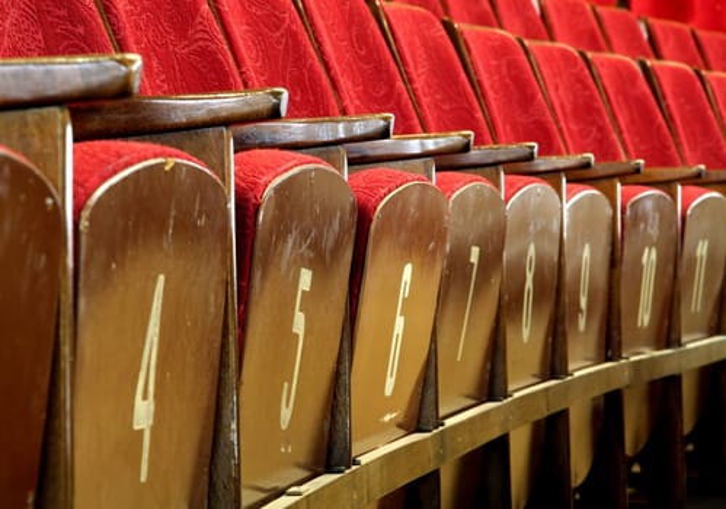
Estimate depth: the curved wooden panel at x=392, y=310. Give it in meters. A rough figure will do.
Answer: The camera is 3.24 meters from the curved wooden panel at x=392, y=310.
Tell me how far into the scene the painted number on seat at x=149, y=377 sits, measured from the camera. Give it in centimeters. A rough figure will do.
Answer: 243 centimeters from the camera.
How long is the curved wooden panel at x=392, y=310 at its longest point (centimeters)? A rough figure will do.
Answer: Looks like 43 centimeters.
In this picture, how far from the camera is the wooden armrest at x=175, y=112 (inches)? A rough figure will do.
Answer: Depth: 101 inches.
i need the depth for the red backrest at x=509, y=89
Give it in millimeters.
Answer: Roughly 4880 millimeters.
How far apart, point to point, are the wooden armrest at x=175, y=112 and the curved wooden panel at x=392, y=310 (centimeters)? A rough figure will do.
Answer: That's roughly 79 centimeters.
